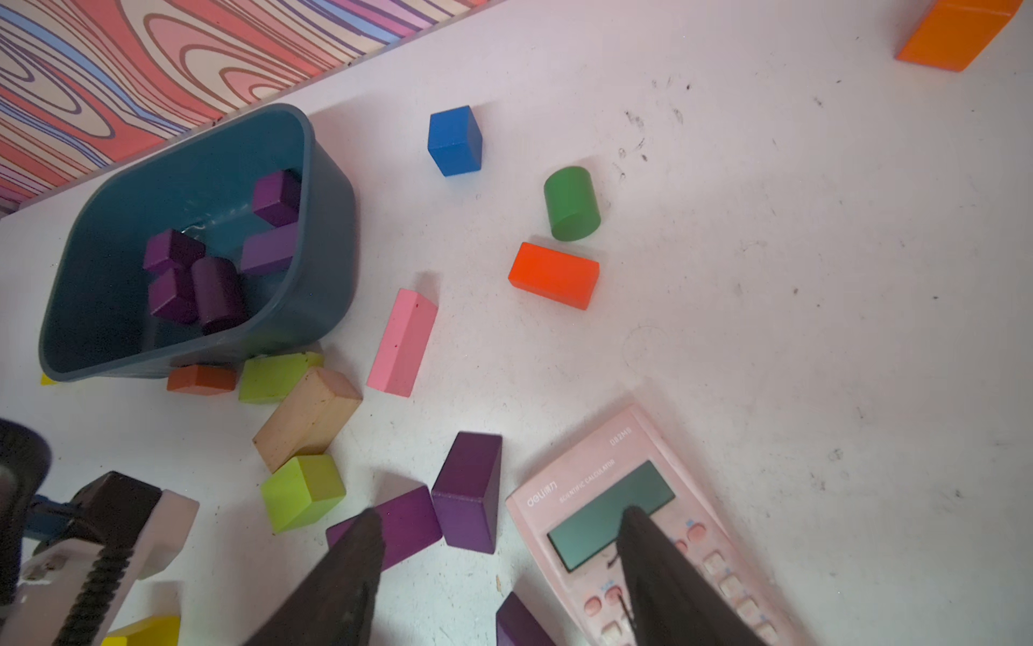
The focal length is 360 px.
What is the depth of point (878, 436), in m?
0.165
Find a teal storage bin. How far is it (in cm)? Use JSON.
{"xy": [184, 191], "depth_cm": 32.0}
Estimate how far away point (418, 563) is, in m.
0.212
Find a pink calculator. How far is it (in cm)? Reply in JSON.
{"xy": [622, 469], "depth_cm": 17.7}
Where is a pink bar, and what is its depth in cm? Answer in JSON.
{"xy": [403, 344], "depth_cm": 22.5}
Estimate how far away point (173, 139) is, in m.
0.455
